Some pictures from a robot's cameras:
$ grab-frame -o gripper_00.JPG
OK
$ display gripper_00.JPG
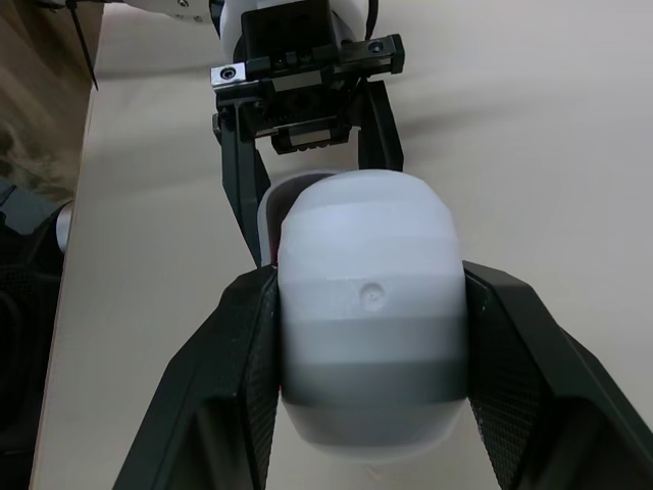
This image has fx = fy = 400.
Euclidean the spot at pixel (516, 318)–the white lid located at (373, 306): 2.4 centimetres.
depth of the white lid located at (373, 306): 7.4 centimetres.
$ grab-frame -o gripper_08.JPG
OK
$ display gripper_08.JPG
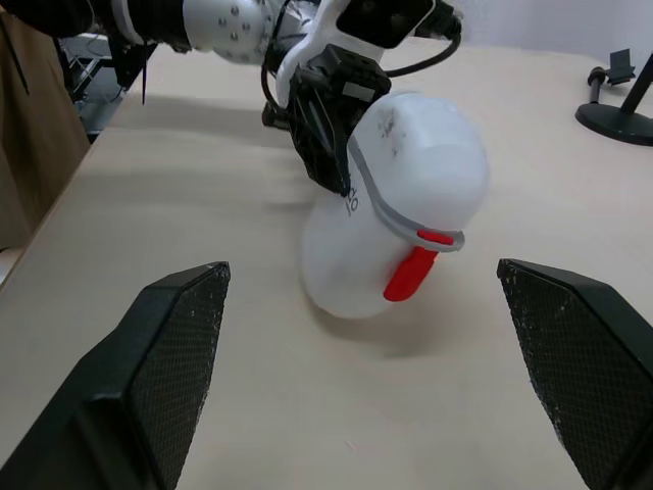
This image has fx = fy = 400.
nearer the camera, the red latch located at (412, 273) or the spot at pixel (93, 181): The red latch located at (412, 273).
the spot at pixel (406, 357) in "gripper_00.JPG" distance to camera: 7.4 centimetres.
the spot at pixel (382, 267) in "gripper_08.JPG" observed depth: 17.1 centimetres.
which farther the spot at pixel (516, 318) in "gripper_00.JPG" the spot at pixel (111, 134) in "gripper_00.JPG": The spot at pixel (111, 134) in "gripper_00.JPG".
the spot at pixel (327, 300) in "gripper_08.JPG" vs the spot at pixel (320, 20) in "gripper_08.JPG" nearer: The spot at pixel (327, 300) in "gripper_08.JPG".
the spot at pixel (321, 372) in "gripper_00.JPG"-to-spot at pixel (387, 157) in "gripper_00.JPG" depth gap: 7.1 centimetres.
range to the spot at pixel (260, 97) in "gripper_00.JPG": 14.7 centimetres.
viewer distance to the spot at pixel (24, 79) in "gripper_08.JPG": 62.2 centimetres.
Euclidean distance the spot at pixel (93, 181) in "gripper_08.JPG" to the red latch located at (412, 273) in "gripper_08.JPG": 23.9 centimetres.
